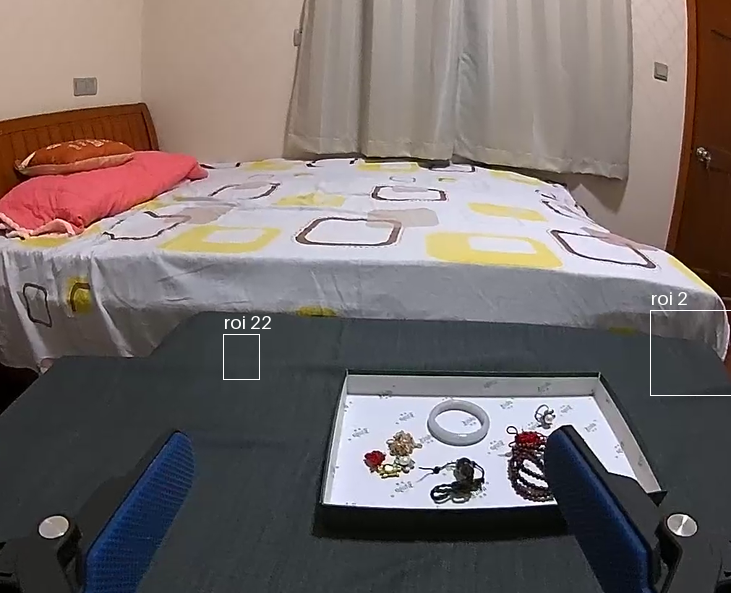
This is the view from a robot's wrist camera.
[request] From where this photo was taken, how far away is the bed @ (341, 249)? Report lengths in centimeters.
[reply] 85.8
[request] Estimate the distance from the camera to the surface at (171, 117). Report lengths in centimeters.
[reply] 212.0
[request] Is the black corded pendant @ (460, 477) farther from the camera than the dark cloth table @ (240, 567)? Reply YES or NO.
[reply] YES.
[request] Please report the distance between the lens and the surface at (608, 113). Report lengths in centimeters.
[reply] 179.3
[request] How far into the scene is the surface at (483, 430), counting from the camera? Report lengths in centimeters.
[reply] 46.0
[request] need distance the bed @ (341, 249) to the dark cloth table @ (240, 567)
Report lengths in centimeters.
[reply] 63.4
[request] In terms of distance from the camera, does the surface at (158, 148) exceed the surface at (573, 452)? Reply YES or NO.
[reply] YES.
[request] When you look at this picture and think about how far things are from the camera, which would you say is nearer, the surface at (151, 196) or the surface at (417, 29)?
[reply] surface at (151, 196)
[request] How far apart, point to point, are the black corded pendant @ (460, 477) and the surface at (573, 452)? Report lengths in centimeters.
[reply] 33.7
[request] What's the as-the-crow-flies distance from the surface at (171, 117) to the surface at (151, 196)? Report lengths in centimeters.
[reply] 98.3
